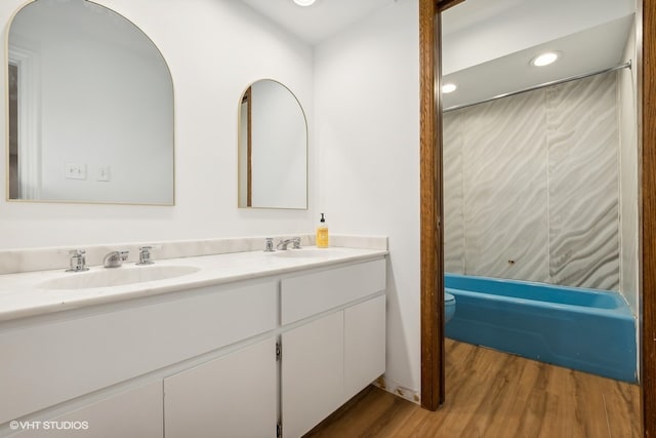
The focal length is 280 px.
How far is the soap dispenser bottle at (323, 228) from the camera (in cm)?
186.4
